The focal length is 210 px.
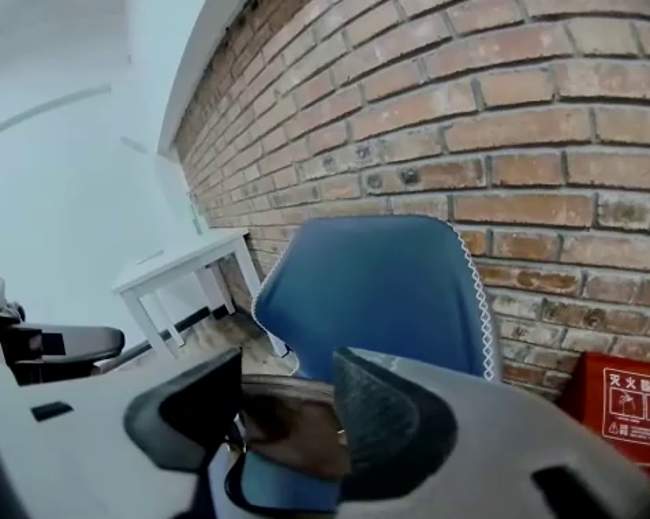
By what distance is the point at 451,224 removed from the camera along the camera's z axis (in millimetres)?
347

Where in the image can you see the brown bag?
[284, 439]

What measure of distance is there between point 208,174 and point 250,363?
1.10m

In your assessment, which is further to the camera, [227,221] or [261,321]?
[227,221]

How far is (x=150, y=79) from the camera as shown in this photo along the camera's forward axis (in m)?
0.62

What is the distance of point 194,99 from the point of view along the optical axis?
2.261ft

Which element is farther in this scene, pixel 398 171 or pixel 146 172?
pixel 146 172

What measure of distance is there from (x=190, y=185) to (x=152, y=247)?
545mm

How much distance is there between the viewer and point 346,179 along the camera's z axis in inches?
17.58

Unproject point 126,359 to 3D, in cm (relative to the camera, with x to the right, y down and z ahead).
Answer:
(-149.1, 82.3, 105.9)

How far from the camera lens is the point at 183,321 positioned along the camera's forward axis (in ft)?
4.65

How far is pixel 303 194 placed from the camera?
55.0 centimetres

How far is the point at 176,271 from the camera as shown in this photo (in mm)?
647

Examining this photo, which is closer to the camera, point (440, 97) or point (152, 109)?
point (440, 97)

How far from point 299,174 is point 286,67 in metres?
0.28

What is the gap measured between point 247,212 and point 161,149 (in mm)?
990

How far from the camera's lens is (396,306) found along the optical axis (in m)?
0.27

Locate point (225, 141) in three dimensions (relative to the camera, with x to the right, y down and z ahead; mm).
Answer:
(-379, -473, 679)

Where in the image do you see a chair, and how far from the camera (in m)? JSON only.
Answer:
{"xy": [380, 288], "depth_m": 0.287}
